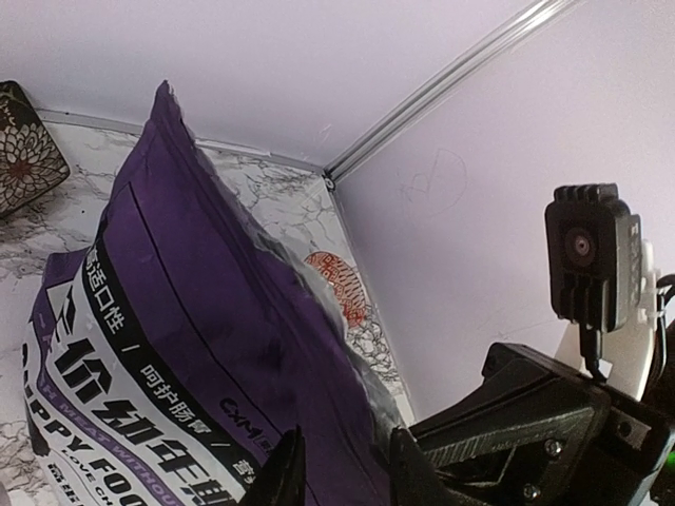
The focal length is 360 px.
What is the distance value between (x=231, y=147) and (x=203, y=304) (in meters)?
0.525

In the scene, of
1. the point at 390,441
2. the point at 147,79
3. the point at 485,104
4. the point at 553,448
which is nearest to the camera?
the point at 390,441

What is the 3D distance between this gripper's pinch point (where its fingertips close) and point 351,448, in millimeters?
5

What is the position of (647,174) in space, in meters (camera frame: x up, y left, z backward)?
(0.127, -0.450, -0.386)

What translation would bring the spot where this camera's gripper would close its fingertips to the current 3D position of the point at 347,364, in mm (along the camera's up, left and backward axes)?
(25, 0, -1)

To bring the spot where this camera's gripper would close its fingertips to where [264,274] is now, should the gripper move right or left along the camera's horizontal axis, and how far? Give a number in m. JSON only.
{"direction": "left", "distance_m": 0.025}

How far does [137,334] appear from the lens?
11.2 cm

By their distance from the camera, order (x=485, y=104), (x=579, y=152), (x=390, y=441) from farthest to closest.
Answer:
(x=485, y=104), (x=579, y=152), (x=390, y=441)

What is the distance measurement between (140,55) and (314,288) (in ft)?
1.490

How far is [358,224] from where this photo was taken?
0.745m

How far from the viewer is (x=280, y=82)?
1.656 feet

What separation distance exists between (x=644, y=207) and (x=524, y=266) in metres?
0.219

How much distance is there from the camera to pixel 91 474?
141 mm

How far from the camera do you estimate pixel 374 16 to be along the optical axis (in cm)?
43.8

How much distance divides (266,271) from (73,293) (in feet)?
0.290

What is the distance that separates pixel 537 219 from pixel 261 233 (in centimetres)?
52.5

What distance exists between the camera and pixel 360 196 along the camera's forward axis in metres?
0.744

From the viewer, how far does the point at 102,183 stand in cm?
36.5

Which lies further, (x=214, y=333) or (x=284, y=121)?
(x=284, y=121)

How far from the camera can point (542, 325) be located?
498 millimetres

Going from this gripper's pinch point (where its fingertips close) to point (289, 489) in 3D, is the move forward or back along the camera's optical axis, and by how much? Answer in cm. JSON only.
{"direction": "back", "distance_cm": 2.9}

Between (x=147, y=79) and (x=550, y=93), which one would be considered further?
(x=550, y=93)

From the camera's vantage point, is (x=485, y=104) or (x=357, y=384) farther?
(x=485, y=104)

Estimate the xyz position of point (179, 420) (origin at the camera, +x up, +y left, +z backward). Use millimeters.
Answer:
(-62, 64, -119)

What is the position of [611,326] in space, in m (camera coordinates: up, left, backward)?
(-0.025, -0.101, -0.107)

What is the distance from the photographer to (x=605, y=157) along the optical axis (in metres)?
0.429

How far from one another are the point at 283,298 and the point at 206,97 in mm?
489
